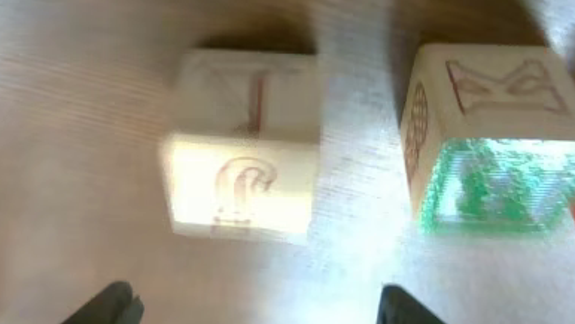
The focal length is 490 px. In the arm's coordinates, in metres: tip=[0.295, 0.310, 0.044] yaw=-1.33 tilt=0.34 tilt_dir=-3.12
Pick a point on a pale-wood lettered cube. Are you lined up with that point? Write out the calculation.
Pale-wood lettered cube: at (245, 163)
Going straight down, the gripper lands at: (259, 230)
Offset right in the image ≈ -0.003 m
Offset up in the image ≈ 0.020 m
Image right, in the arm's axes = (cos(yaw), sin(yaw)) = (cos(-1.33), sin(-1.33)) = (0.238, -0.971)
Image up, in the arm's axes = (-sin(yaw), cos(yaw)) = (0.971, 0.238)
Move = offset right · image right + offset up · image up = -0.003 · (0.238, -0.971) + 0.020 · (0.971, 0.238) = (0.019, 0.008) m
Goal = tip + move = (0.295, 0.310) + (0.019, 0.008) = (0.314, 0.318) m
Distance to move = √(0.019² + 0.008²) = 0.021 m
Lined up (within 0.02 m)? 0.021 ≥ 0.02, so no
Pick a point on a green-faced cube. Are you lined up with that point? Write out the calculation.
Green-faced cube: at (504, 154)
Going straight down, the gripper lands at: (259, 230)
Offset right in the image ≈ 0.042 m
Offset up in the image ≈ 0.030 m
Image right, in the arm's axes = (cos(yaw), sin(yaw)) = (cos(-1.33), sin(-1.33)) = (0.238, -0.971)
Image up, in the arm's axes = (-sin(yaw), cos(yaw)) = (0.971, 0.238)
Move = offset right · image right + offset up · image up = 0.042 · (0.238, -0.971) + 0.030 · (0.971, 0.238) = (0.039, -0.034) m
Goal = tip + move = (0.295, 0.310) + (0.039, -0.034) = (0.334, 0.276) m
Distance to move = √(0.039² + (-0.034)²) = 0.052 m
Lined up (within 0.02 m)? 0.052 ≥ 0.02, so no
